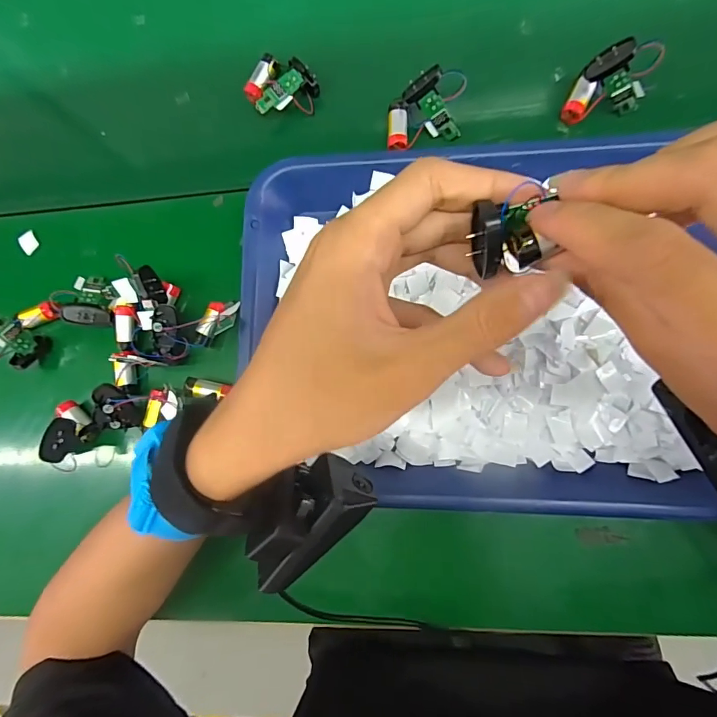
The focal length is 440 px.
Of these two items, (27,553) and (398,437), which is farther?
(27,553)

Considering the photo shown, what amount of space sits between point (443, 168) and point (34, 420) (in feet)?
1.326

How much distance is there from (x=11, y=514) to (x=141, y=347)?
0.578ft

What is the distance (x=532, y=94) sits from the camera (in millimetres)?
352

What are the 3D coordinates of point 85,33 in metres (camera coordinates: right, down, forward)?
(-0.253, -0.302, 0.407)

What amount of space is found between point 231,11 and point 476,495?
487 mm

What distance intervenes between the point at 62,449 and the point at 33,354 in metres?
0.095

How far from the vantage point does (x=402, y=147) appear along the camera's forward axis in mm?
349

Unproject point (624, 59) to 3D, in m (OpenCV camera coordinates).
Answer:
(0.182, -0.204, 0.299)

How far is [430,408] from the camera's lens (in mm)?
313

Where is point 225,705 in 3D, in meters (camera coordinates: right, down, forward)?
(-0.320, 0.836, 1.057)

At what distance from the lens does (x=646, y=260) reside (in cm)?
12.0

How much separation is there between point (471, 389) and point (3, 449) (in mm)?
389

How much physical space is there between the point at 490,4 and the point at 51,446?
0.494 metres

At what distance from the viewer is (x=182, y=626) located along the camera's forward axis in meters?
1.043

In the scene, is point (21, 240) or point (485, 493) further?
point (21, 240)

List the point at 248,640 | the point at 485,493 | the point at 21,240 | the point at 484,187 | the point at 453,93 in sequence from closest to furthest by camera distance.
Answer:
the point at 484,187, the point at 485,493, the point at 453,93, the point at 21,240, the point at 248,640

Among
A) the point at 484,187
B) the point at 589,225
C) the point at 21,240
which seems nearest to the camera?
the point at 589,225

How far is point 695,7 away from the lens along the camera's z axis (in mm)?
336

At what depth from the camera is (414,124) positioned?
0.346m

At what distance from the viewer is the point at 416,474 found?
12.10 inches

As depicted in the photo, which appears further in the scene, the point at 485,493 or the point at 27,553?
the point at 27,553

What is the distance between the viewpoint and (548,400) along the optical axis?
305 mm
